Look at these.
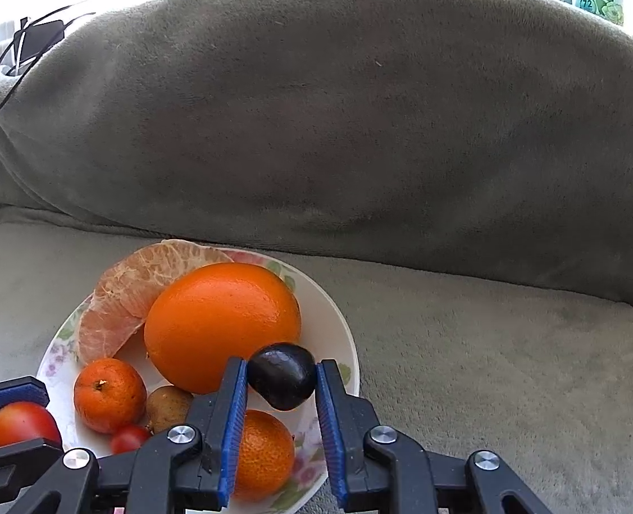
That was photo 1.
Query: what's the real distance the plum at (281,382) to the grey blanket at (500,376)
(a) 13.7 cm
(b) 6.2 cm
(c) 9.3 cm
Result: (a) 13.7 cm
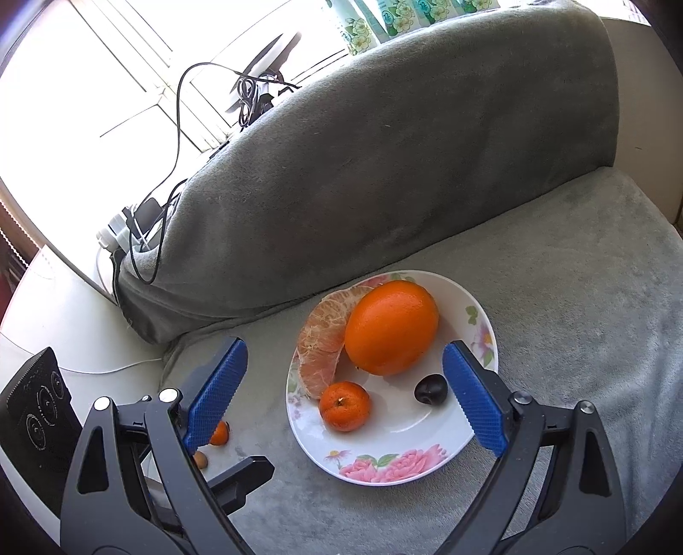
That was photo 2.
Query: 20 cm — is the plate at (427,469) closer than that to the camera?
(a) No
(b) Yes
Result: (b) Yes
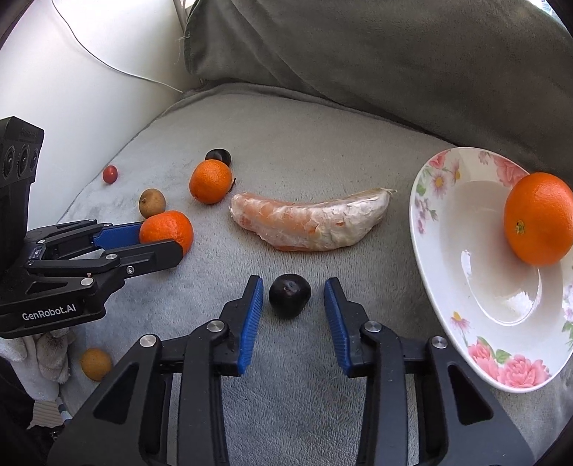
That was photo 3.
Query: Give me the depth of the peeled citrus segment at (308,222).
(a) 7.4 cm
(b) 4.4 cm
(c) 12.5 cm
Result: (c) 12.5 cm
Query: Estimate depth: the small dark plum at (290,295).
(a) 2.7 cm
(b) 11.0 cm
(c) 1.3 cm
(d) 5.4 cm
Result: (b) 11.0 cm
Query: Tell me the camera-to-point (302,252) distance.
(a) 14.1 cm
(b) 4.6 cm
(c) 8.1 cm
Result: (a) 14.1 cm
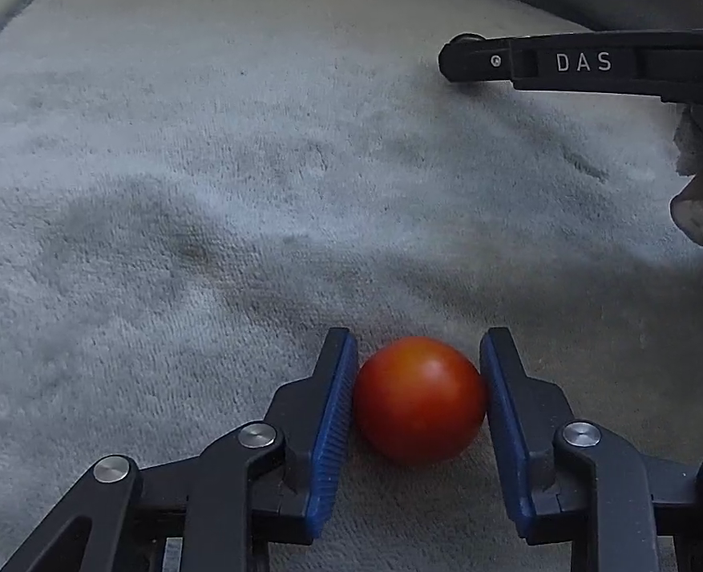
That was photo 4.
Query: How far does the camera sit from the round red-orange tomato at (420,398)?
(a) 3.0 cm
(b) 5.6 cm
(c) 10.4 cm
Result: (c) 10.4 cm
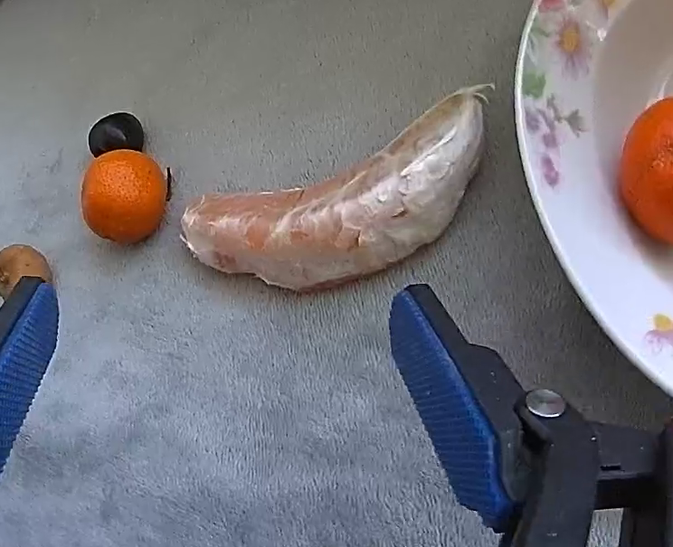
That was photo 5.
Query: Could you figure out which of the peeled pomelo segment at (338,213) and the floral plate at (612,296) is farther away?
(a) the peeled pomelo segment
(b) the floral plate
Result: (a) the peeled pomelo segment
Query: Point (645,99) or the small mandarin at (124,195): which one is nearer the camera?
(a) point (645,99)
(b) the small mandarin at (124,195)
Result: (a) point (645,99)
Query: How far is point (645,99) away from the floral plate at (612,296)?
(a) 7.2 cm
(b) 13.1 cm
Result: (a) 7.2 cm
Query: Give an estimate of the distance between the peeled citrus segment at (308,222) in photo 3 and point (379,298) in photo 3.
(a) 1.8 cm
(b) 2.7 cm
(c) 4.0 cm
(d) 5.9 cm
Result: (d) 5.9 cm
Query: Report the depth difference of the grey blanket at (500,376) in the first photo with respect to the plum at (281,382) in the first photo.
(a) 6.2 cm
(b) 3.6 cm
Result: (a) 6.2 cm
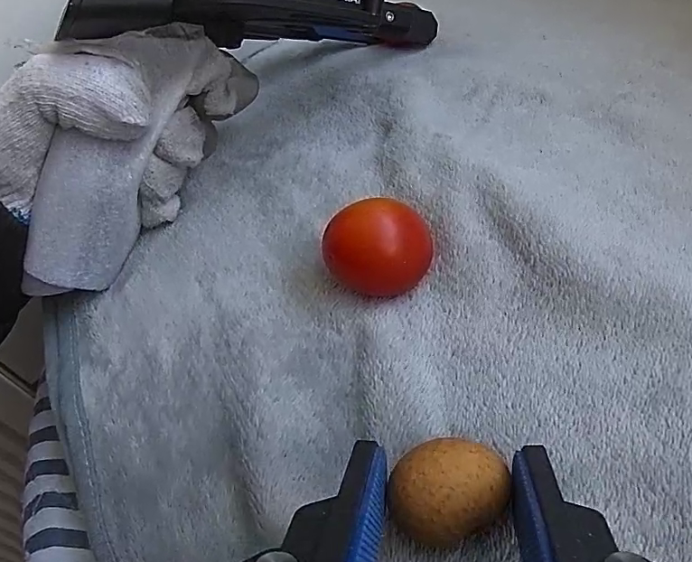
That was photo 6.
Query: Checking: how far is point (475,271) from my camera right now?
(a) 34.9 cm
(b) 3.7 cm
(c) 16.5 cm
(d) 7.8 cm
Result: (c) 16.5 cm
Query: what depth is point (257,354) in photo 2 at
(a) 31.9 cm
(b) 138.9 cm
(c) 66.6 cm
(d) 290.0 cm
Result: (a) 31.9 cm
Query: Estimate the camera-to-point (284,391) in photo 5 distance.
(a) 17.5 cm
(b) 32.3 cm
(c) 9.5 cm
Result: (a) 17.5 cm
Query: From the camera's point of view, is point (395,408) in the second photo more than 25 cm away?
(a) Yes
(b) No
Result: (b) No
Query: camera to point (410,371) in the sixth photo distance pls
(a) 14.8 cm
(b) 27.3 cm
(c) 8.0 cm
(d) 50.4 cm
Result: (a) 14.8 cm
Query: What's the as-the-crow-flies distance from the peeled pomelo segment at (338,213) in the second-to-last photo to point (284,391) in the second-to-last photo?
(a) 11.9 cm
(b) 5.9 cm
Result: (b) 5.9 cm
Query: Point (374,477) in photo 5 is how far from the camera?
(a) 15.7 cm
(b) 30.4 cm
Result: (a) 15.7 cm
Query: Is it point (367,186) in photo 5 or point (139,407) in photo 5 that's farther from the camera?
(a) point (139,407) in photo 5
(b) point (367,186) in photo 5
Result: (a) point (139,407) in photo 5
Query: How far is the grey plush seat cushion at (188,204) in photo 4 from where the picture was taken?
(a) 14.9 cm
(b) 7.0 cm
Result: (a) 14.9 cm
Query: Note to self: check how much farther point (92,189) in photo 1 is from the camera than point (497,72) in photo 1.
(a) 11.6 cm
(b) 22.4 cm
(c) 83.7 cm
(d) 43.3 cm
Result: (a) 11.6 cm
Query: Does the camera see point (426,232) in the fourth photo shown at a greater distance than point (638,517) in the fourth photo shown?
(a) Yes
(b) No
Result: (a) Yes
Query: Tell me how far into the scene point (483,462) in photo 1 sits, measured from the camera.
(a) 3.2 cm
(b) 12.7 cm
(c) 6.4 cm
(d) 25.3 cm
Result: (c) 6.4 cm
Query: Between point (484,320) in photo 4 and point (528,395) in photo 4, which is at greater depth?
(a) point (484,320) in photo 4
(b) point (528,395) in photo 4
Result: (a) point (484,320) in photo 4
